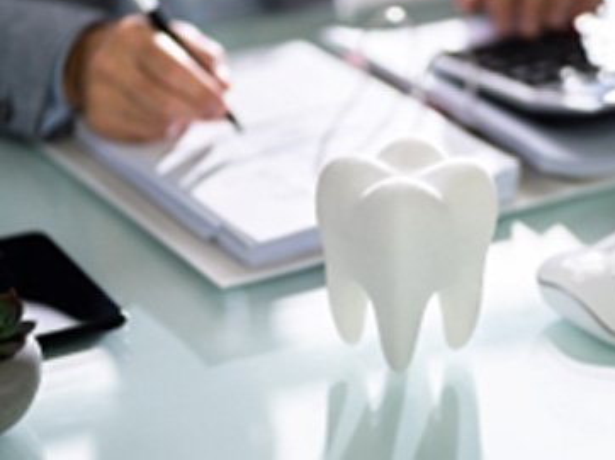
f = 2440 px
**Estimate the distance that separates the calculator seen at 576,73 and the black pen seen at 160,21. (in centimetres)**
about 28 cm

**Sanity check: how long is the white tooth model seen at 405,241 really? (in centimetres)**
about 13 cm

**So which is further, the computer mouse seen at 610,297 or the calculator?**
the calculator

**I'd like to know the width of the white tooth model seen at 405,241. (in centimetres)**
about 9 cm

**Can you tell how far the white tooth model seen at 405,241 is from the camera? (in centimetres)**
about 131 cm

